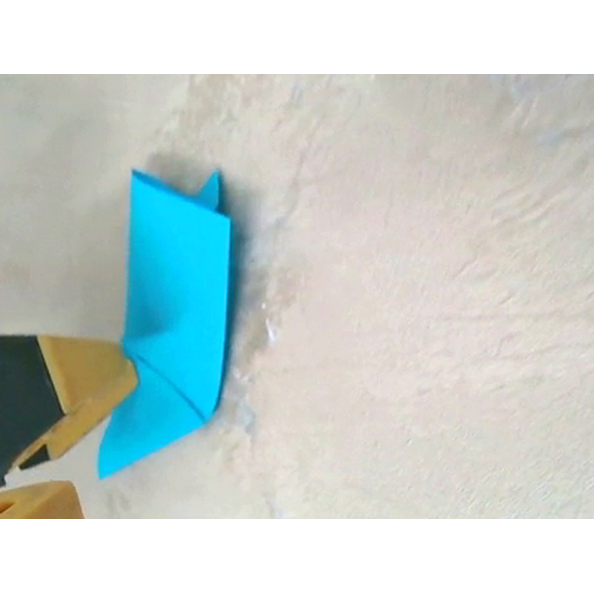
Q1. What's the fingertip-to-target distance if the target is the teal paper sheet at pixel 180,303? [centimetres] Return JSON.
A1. {"estimate_cm": 20.6}

